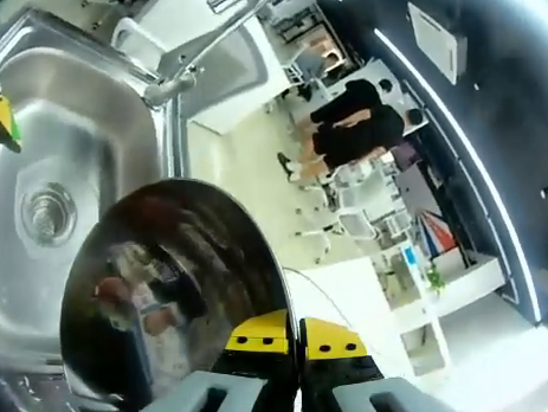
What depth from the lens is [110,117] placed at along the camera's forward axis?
1.260ft

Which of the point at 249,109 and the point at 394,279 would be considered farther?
the point at 394,279

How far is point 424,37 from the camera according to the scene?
2.167m

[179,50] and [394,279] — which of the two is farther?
[394,279]

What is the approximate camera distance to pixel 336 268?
85.8cm

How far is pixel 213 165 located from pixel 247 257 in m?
1.859

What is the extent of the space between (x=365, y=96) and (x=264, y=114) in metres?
1.358

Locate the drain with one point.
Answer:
(46, 211)

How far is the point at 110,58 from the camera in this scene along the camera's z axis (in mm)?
338

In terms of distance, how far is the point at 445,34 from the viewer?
5.682 feet

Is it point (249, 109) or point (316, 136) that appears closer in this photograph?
point (249, 109)

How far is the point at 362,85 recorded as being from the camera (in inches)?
110.71

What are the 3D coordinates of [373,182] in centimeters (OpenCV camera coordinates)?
(91.5, -20.9, 217.7)

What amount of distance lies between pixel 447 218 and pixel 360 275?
14.667 feet

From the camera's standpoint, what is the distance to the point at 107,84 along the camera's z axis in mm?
349

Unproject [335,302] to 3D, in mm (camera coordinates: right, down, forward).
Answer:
(184, 301, 718)

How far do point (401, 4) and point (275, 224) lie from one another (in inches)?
127.99

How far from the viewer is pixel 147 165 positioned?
38.5cm
